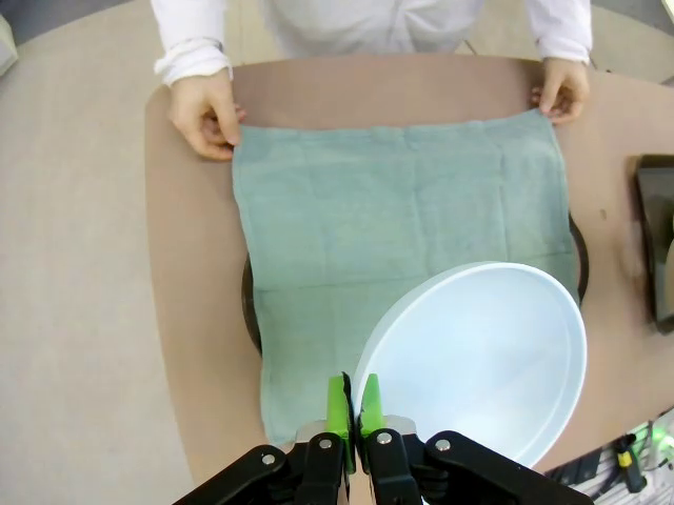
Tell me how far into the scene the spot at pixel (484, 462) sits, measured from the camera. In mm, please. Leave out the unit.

84

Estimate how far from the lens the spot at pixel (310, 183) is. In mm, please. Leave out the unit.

407

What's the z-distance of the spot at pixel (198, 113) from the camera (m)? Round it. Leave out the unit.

0.36

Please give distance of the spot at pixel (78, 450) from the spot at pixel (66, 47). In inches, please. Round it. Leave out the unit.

61

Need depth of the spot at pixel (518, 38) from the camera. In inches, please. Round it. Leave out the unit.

53

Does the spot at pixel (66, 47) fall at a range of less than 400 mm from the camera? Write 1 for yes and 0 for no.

0

